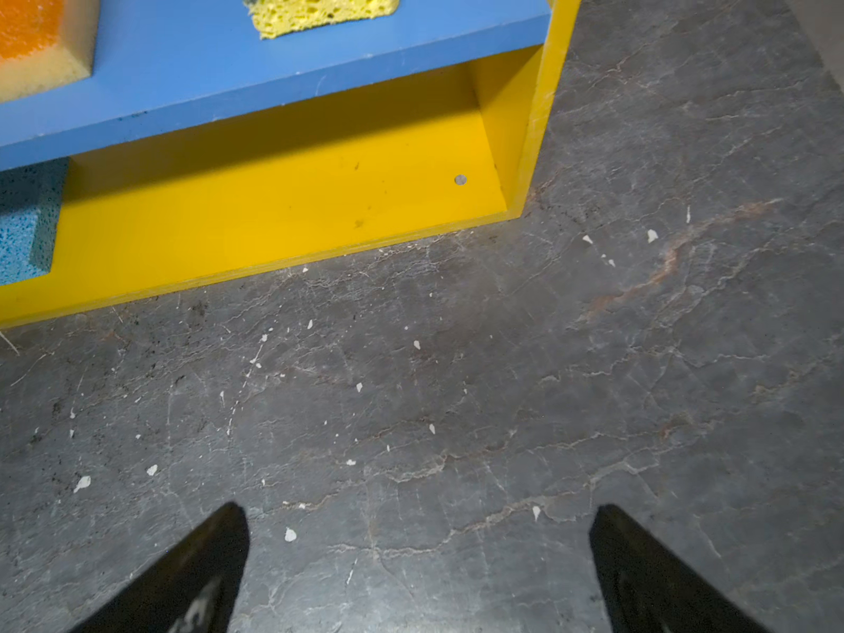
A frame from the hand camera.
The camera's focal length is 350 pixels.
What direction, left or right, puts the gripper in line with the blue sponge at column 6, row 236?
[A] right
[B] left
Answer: B
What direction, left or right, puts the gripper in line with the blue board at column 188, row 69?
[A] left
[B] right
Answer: A
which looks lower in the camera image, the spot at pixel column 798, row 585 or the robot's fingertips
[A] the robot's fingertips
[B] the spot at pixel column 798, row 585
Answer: B
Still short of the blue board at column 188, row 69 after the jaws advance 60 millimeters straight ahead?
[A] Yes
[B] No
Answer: A
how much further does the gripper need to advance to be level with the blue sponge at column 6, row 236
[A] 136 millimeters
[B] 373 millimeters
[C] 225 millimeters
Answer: C
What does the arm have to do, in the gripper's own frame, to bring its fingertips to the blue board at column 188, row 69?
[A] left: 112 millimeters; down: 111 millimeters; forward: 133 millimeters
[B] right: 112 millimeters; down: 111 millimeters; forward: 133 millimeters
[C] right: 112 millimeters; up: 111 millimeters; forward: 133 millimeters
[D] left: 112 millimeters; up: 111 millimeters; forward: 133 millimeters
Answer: D
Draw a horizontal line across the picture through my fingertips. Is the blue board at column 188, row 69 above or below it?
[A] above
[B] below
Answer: A
